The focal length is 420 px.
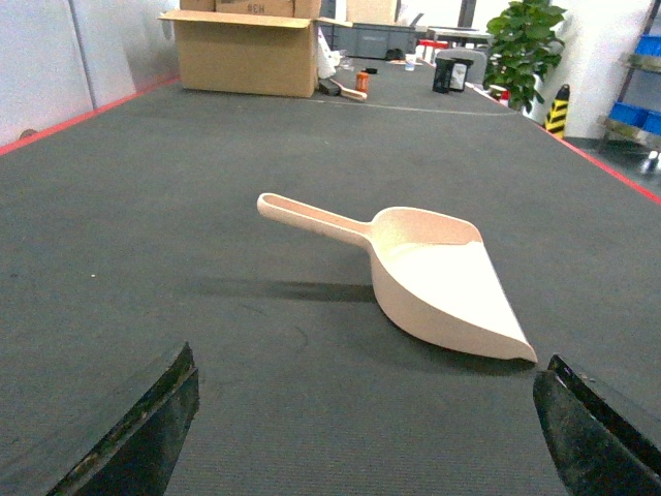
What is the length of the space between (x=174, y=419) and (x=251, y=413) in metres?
0.266

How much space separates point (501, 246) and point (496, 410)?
0.305 metres

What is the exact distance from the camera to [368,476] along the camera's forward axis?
0.293 metres

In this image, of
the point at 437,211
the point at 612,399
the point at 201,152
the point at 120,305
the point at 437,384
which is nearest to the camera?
the point at 612,399

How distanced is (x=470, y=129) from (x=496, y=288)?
0.857 m

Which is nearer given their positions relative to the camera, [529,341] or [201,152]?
[529,341]

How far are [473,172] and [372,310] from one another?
0.562 metres

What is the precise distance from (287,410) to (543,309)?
305mm

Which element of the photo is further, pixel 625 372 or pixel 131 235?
pixel 131 235

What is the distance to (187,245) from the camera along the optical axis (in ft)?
1.896

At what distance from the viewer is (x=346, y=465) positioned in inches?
11.80

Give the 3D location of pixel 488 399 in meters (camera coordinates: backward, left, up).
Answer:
(-0.352, -0.125, -0.120)

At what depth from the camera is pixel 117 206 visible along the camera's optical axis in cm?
68.3

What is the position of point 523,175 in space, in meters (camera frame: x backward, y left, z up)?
(-0.875, -0.385, 0.175)

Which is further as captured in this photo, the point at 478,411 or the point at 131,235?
the point at 131,235

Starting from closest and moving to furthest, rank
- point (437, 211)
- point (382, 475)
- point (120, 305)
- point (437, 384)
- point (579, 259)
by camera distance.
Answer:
point (382, 475), point (437, 384), point (120, 305), point (579, 259), point (437, 211)

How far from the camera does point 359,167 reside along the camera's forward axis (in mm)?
907

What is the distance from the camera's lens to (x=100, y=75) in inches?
44.35

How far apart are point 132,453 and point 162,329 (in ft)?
1.202

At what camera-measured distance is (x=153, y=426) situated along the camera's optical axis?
8.0 cm

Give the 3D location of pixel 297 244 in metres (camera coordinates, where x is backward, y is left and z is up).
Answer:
(-0.583, 0.060, 0.019)

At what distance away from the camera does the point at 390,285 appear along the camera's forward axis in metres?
0.416

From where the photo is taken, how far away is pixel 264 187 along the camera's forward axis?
78.8 cm
